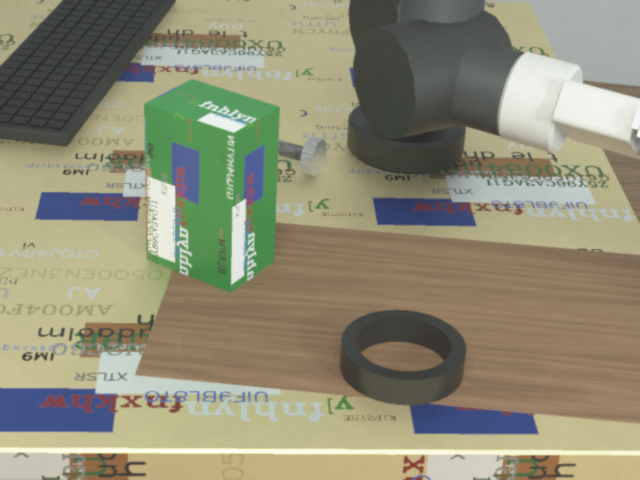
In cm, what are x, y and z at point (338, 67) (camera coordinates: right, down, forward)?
(2.2, -20.3, 168.7)

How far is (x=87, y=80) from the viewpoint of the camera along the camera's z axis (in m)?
1.58

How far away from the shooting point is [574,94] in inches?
43.65

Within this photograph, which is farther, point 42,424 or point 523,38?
point 523,38

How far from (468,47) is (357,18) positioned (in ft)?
0.96

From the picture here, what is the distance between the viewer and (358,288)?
1261 mm

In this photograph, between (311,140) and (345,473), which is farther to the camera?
(311,140)

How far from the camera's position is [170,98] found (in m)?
1.22

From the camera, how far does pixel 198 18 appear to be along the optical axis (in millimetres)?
1801

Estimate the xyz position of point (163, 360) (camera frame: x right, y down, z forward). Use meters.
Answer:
(-0.126, 0.097, 1.151)

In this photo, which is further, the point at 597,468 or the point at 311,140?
the point at 311,140

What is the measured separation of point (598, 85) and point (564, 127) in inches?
102.22

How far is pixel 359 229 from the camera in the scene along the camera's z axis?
4.439 feet

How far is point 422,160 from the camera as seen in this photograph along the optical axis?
56.96 inches

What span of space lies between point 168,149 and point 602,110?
364 millimetres

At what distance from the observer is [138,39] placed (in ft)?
5.56

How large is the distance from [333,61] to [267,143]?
0.51m
